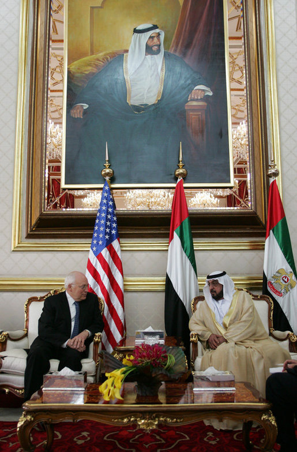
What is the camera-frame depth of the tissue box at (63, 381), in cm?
260.5
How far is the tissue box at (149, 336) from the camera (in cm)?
374.6
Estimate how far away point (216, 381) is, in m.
2.598
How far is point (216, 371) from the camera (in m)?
2.701
